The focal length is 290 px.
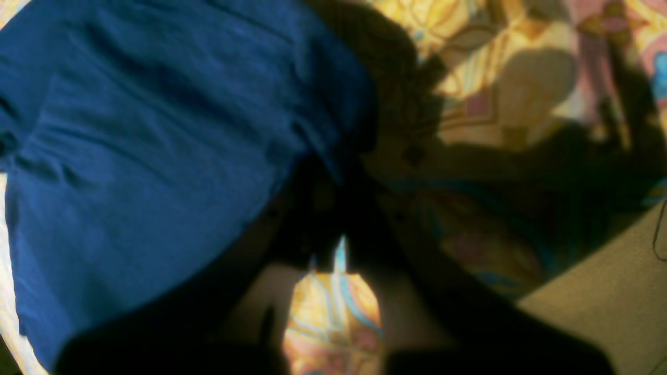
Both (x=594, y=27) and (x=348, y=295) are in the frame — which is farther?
(x=348, y=295)

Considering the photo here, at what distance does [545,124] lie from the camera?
0.09 m

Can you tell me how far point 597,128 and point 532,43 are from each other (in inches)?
1.31

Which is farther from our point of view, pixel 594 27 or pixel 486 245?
pixel 486 245

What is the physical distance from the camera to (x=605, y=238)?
0.310 ft

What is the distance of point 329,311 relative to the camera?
0.15 meters

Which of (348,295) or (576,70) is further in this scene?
(348,295)

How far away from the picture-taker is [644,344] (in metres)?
0.10

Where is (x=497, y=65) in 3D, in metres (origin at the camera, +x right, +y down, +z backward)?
(0.055, -0.041, -0.096)

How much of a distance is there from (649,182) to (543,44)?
0.05 metres

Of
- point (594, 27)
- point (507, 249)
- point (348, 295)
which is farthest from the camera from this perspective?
point (348, 295)

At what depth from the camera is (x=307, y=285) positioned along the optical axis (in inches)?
6.09

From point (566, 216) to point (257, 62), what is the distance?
130 millimetres

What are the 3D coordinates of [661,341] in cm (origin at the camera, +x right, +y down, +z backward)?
(11.6, 5.4, -9.8)

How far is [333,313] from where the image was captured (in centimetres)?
15.0

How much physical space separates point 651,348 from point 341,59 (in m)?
0.15

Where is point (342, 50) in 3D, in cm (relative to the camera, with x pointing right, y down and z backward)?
(0.3, -5.2, -10.8)

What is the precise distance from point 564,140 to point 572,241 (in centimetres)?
3.5

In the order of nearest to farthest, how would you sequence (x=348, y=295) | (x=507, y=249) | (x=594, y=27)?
(x=594, y=27), (x=507, y=249), (x=348, y=295)

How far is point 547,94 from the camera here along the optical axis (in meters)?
0.09

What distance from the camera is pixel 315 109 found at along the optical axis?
0.356ft

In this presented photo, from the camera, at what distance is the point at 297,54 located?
0.11 m

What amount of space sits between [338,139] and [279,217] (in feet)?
0.13
